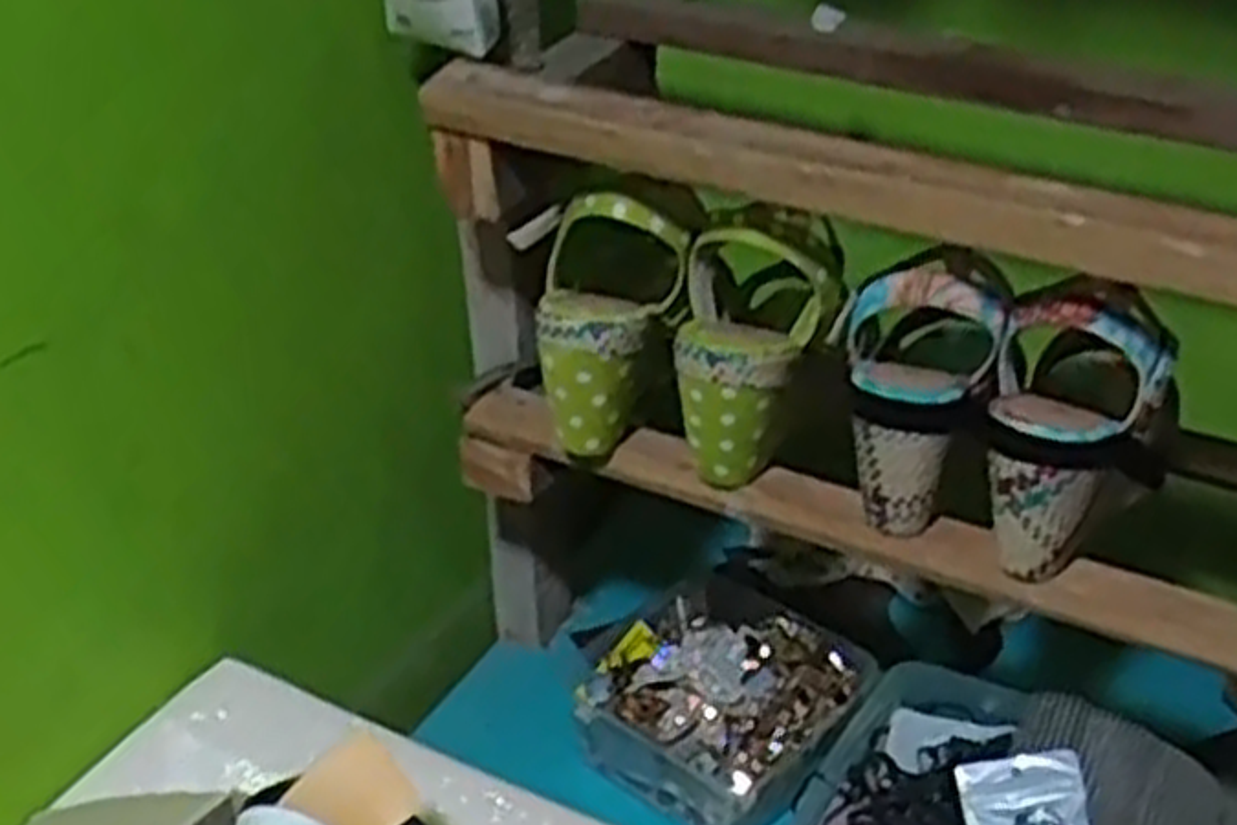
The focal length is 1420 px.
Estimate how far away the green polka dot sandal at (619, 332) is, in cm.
79.2
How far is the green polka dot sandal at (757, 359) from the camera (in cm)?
75.7
